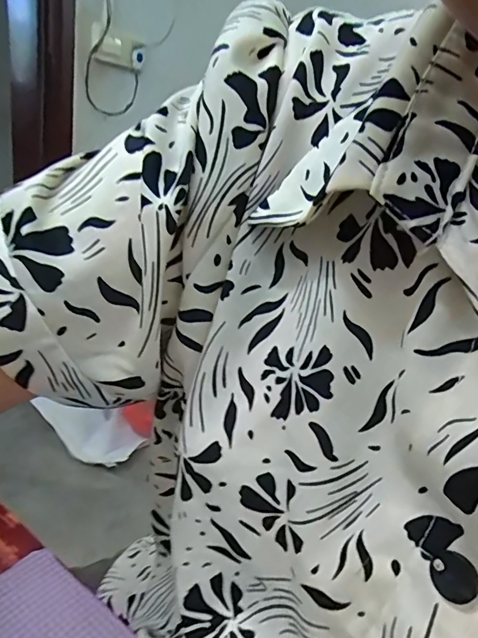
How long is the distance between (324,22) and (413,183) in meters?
0.103

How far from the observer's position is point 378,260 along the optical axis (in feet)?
0.469

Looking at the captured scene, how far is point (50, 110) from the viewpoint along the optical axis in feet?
4.339

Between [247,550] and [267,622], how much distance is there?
0.029 meters

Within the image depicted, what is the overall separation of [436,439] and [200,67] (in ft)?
5.273

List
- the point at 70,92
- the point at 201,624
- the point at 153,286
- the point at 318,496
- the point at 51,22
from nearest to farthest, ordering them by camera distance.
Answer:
the point at 318,496 < the point at 153,286 < the point at 201,624 < the point at 51,22 < the point at 70,92

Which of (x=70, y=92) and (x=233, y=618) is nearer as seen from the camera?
(x=233, y=618)

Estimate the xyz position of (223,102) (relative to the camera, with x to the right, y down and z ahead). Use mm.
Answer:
(-6, -79, 164)

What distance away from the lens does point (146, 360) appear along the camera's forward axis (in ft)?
0.590

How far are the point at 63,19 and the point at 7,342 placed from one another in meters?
1.363

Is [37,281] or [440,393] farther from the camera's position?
[37,281]

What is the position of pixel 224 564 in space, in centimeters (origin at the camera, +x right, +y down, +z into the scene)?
(-0.6, 9.8, 18.0)

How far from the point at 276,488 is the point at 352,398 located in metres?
0.044

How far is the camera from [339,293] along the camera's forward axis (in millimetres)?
148

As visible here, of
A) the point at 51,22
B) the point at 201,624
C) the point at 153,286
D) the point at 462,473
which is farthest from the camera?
the point at 51,22

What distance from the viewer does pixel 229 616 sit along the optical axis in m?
0.180

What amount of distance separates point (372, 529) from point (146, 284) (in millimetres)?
111

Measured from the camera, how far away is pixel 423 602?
0.123 metres

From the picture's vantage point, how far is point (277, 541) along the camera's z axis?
0.159 metres

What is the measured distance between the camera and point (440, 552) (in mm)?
123

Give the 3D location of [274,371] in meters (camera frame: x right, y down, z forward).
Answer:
(0.013, 0.019, 0.164)

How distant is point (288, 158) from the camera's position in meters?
0.170
